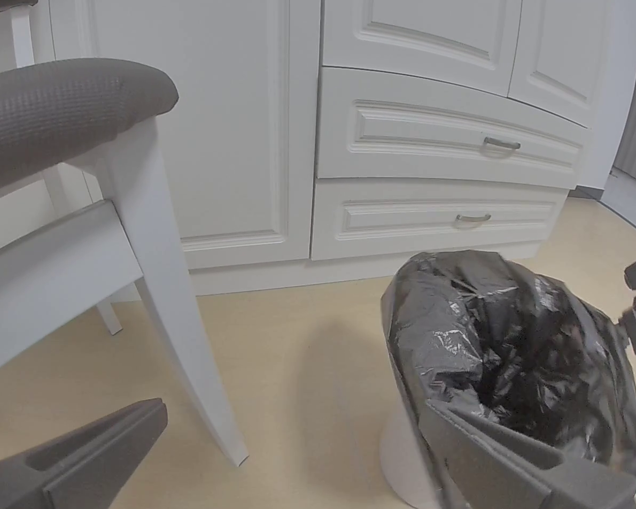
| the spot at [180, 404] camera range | 0.376 m |
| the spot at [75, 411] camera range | 0.318 m |
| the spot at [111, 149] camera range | 0.085 m |
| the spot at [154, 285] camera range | 0.124 m |
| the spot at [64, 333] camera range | 0.440 m |
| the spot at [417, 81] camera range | 0.408 m |
